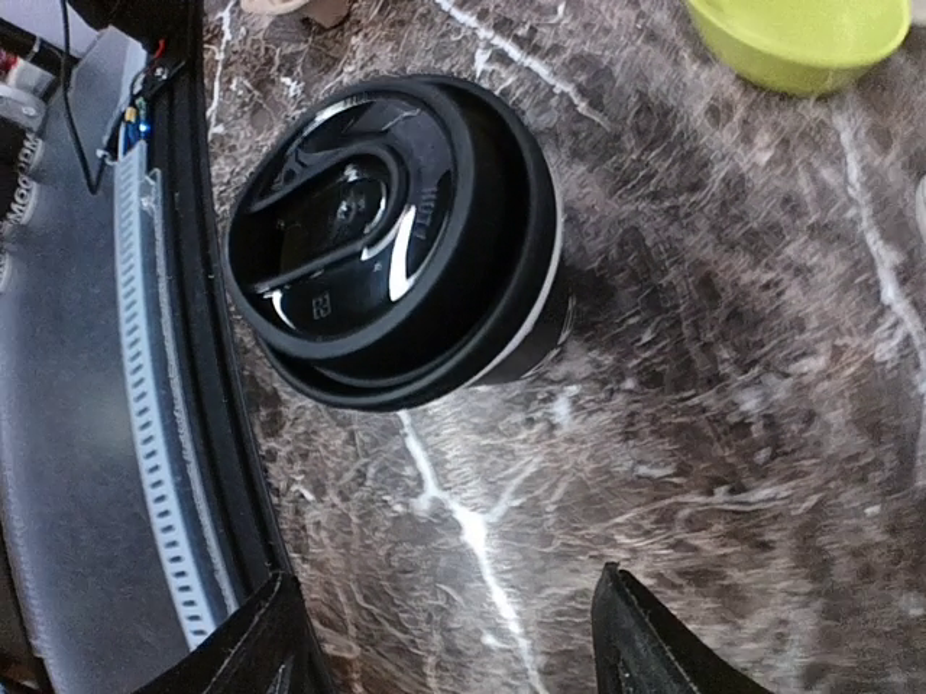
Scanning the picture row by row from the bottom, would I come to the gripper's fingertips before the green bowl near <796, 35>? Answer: Yes.
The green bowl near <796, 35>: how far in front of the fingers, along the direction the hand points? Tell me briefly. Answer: 156 mm or so.
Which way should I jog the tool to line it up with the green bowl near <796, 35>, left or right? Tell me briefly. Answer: Right.
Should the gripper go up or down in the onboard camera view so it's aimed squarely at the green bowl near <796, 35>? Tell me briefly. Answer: Up, as the camera sees it.
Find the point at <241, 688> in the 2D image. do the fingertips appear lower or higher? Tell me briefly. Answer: The fingertips are higher in the 2D image.
